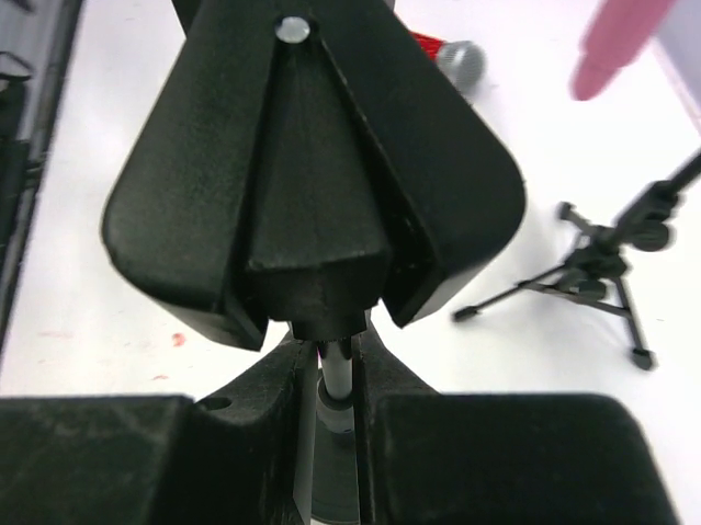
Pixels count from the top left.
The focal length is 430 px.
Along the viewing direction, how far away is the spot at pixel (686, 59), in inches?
Approx. 19.0 in
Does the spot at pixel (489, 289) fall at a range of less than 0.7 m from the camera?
Yes
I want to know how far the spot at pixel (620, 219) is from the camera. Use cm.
Approx. 26.8 cm
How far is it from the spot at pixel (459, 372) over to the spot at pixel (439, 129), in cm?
Approx. 32.8 cm
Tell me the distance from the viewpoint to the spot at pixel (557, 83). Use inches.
Approx. 19.2 in
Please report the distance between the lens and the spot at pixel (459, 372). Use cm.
Approx. 36.2 cm
